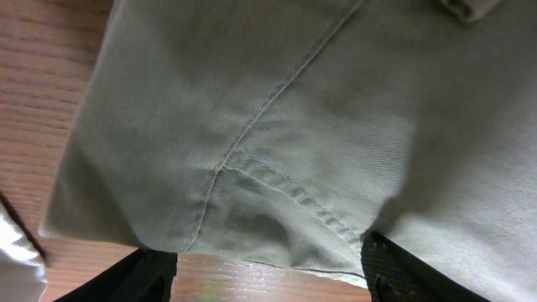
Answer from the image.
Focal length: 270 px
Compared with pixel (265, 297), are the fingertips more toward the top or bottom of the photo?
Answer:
Top.
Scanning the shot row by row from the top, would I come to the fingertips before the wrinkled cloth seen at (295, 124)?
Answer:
Nope.
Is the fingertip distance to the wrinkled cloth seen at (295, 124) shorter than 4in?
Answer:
Yep.
